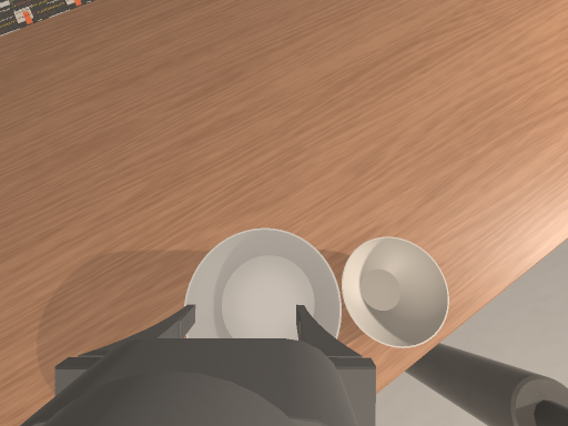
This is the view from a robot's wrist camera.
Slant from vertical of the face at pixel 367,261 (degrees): 46
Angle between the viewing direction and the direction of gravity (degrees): 19
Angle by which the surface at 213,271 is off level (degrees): 78
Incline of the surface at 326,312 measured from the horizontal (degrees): 77
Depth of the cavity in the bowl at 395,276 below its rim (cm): 5
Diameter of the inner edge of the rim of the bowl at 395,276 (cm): 13
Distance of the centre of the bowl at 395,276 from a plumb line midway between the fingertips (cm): 16
